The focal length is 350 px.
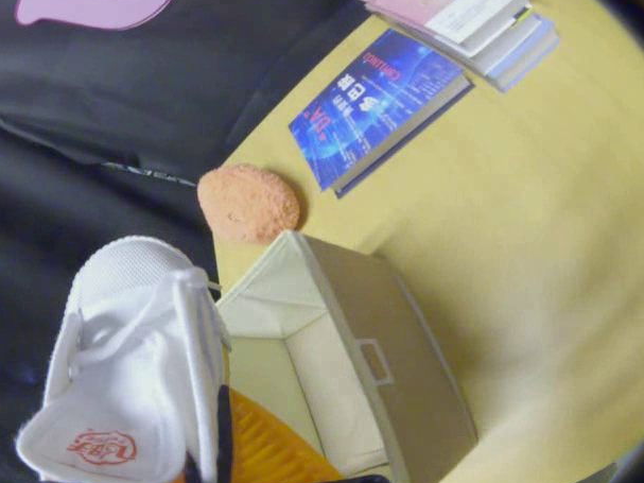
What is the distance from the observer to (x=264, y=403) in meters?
0.363

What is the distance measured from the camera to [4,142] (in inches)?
20.70

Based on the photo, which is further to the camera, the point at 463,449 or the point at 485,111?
the point at 485,111

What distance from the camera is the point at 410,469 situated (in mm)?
186

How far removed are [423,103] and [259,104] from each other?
0.516 metres

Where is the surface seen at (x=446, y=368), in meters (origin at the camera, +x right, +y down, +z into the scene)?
(0.144, 0.148, 0.338)

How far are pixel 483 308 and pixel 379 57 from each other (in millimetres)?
408

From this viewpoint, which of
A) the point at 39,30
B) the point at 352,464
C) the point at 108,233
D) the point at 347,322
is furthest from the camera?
the point at 108,233

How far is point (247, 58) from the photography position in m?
0.676

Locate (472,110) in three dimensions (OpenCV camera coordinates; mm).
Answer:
(205, -184, 385)

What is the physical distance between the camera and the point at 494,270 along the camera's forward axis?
0.341 m

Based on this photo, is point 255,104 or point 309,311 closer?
point 309,311

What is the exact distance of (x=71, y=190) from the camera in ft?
2.087

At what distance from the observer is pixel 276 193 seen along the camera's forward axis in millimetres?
504

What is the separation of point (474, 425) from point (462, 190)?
291mm

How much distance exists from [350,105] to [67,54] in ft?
1.955

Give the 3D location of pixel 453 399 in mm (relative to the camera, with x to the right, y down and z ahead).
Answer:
(147, 173, 304)

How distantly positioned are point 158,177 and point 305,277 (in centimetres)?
68.8

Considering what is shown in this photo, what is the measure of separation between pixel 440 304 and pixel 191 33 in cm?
71.8

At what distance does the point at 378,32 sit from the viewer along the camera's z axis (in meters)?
0.507

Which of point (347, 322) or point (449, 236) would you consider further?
point (449, 236)

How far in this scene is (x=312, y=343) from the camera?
43.4 centimetres

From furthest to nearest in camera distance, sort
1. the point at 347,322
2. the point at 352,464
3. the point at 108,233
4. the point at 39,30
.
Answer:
the point at 108,233, the point at 39,30, the point at 352,464, the point at 347,322
